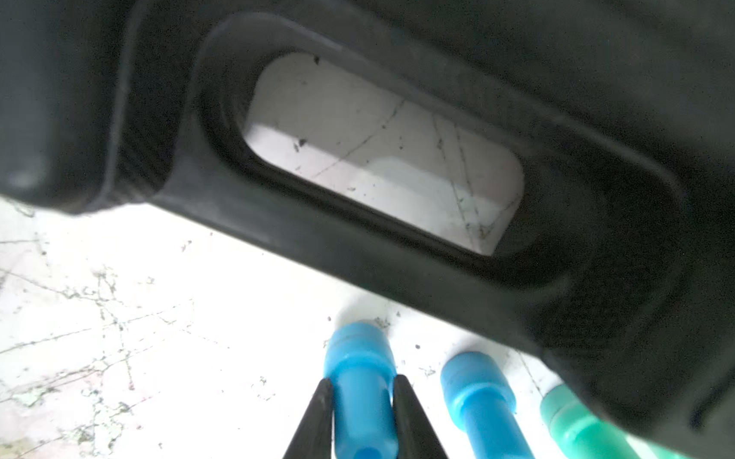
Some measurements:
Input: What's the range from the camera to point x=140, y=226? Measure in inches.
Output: About 4.1 in.
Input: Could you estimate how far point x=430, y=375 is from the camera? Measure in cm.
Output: About 12.8 cm.
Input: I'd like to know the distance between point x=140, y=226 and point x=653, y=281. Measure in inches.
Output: About 5.7 in.
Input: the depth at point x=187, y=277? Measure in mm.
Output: About 111 mm.
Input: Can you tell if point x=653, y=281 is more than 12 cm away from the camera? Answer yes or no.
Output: No.
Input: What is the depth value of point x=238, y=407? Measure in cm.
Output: About 13.0 cm.
